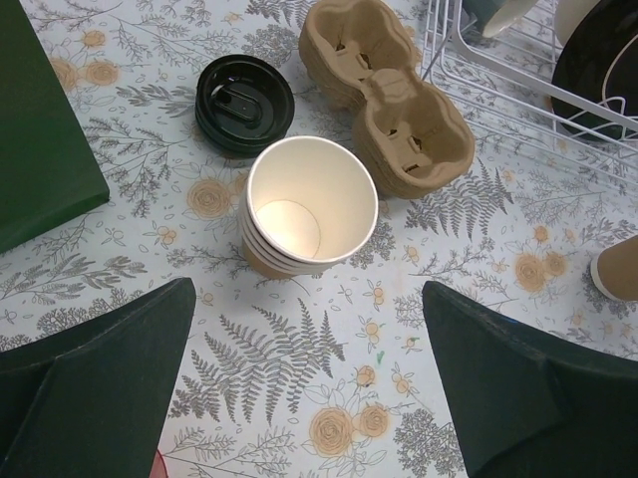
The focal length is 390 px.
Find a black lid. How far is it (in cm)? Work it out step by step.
Pixel: (244, 104)
Opposite edges: (202, 131), (281, 76)
Size in the image = sqrt((281 - 202)^2 + (131 - 76)^2) = 96 px
Actual size: about 9.3 cm
Distance from the camera = focal length * actual size / size in the image = 390 * 9.3 / 96 = 37.8 cm
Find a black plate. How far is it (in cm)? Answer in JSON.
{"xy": [610, 27], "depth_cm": 41.0}
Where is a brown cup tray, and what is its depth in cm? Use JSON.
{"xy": [413, 139], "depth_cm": 41.2}
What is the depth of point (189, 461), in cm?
30.6
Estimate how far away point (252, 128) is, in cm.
36.9
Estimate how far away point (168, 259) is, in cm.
34.3
